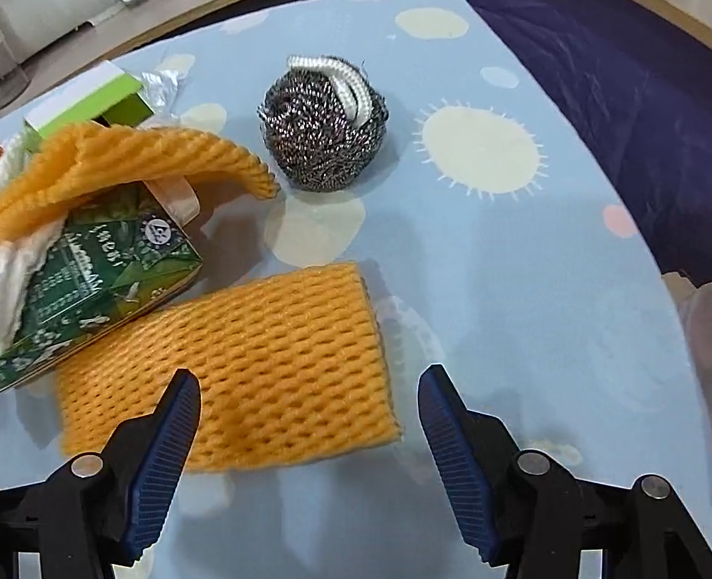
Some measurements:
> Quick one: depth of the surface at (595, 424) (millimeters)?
140 mm
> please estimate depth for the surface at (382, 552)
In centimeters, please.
12.7 cm
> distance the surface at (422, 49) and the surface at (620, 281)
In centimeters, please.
18.9 cm
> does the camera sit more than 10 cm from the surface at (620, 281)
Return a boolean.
true
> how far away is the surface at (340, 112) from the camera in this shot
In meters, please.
0.162 m
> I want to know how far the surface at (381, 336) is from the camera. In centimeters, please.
16.5 cm
